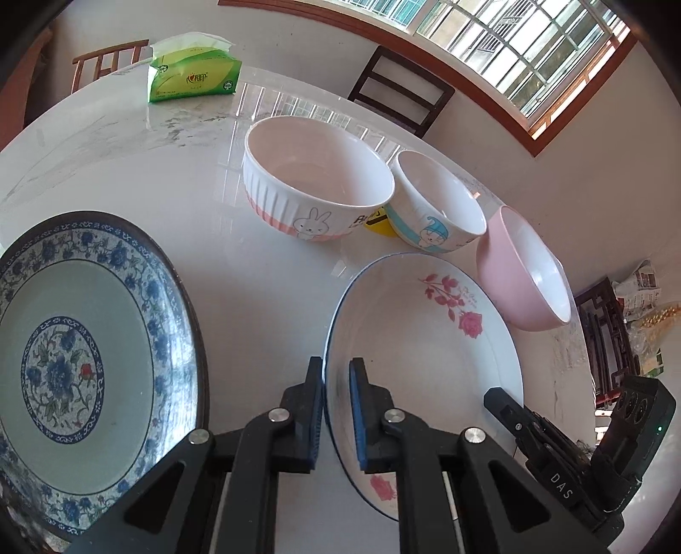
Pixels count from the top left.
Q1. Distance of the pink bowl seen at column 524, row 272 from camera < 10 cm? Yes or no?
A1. No.

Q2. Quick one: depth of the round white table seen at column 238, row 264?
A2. 16.7 cm.

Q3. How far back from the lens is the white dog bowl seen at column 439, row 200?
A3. 26.9 cm.

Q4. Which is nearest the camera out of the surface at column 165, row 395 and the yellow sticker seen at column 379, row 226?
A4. The surface at column 165, row 395.

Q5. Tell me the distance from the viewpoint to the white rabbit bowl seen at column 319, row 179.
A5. 21.9 cm.

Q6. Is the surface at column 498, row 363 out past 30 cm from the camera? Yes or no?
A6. No.

